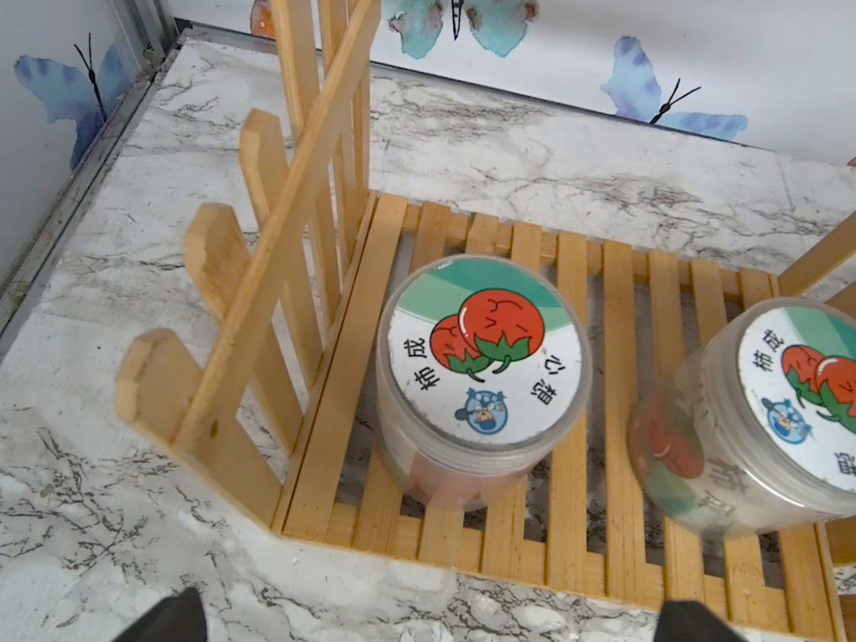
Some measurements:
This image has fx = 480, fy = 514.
Sideways distance, fingertips to the jar at column 782, row 433 in centimetres? right 13.0
Depth reading at the jar at column 782, row 433 in centimetres? Number only. 17.6
